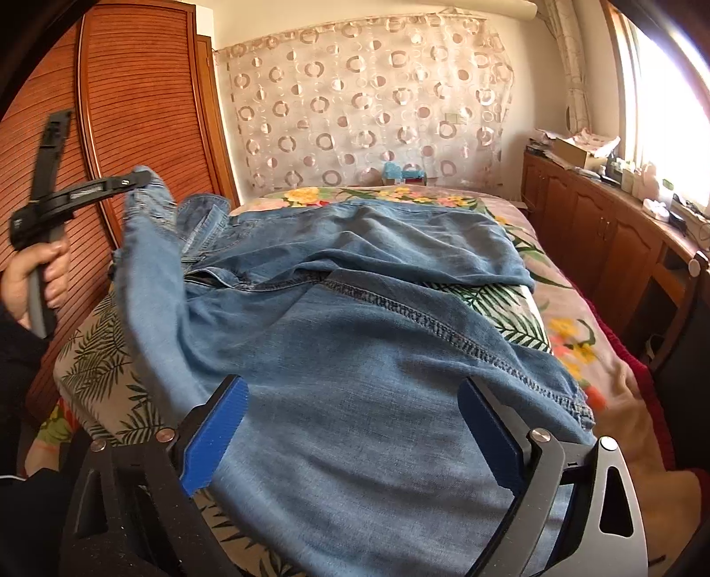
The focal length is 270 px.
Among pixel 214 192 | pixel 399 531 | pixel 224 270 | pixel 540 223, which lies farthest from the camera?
pixel 540 223

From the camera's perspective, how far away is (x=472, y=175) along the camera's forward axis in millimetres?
1827

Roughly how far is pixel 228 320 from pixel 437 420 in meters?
0.214

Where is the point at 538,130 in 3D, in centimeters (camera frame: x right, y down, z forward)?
(136.5, -127.5, 138.5)

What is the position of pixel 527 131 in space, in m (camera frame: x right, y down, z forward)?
(1.353, -1.328, 1.501)

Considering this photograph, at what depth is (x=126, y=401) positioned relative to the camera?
17.9 cm

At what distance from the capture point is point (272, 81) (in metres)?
1.603

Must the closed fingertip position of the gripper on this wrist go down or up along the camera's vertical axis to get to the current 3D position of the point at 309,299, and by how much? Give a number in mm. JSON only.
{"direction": "up", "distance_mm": 39}

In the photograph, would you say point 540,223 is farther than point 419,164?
No

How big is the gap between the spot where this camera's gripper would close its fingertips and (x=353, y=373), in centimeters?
6.9

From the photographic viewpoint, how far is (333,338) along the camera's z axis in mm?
221

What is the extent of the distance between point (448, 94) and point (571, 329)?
73.28 inches

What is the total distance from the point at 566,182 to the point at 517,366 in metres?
1.675

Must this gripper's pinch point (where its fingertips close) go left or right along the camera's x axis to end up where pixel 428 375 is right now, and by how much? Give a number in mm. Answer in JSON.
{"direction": "right", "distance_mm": 54}

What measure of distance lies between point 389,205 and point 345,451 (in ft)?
1.342

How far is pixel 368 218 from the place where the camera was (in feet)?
1.273

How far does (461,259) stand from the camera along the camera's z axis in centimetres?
30.4

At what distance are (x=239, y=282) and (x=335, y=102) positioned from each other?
203.5 centimetres

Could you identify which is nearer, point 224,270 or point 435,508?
point 435,508

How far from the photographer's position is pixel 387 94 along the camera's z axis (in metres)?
1.595

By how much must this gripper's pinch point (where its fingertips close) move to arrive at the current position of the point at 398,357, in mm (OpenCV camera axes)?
(33, 5, 75)

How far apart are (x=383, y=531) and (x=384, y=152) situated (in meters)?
2.218

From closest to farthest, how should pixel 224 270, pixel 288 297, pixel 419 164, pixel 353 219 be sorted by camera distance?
pixel 288 297
pixel 224 270
pixel 353 219
pixel 419 164

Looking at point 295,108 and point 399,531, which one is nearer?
point 399,531

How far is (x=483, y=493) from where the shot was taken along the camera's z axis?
0.386ft

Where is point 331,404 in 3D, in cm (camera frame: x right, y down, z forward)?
(-1.5, 6.8, 17.7)

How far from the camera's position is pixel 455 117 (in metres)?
1.583
